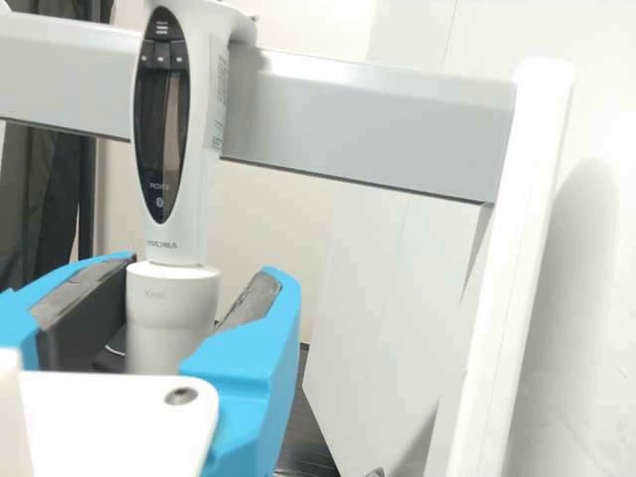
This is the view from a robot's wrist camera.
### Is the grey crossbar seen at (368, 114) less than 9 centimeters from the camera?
no

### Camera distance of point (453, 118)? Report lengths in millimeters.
180 millimeters

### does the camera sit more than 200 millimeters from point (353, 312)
yes

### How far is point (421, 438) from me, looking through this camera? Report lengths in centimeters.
29.1 centimeters

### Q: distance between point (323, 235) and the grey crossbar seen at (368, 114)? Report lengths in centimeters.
81.3 centimeters

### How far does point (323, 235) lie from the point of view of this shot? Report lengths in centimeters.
99.6 centimeters

